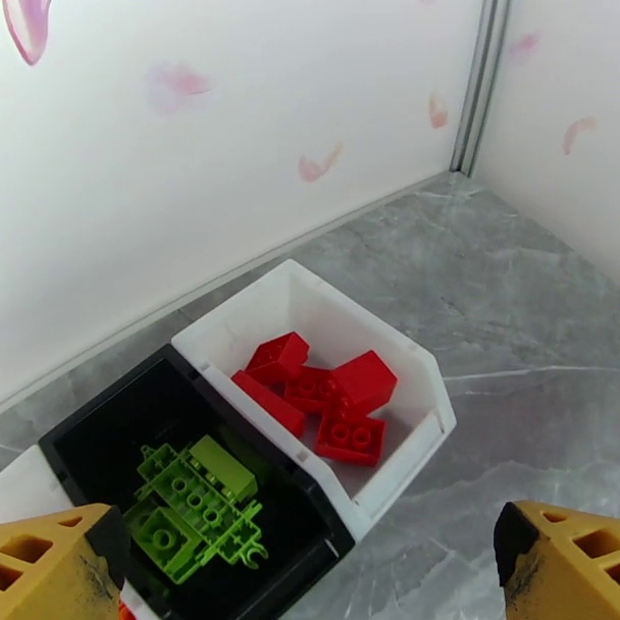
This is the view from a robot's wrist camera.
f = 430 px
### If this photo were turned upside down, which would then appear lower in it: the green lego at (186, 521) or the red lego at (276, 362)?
the red lego

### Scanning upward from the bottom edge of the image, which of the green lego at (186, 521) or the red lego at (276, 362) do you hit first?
the green lego

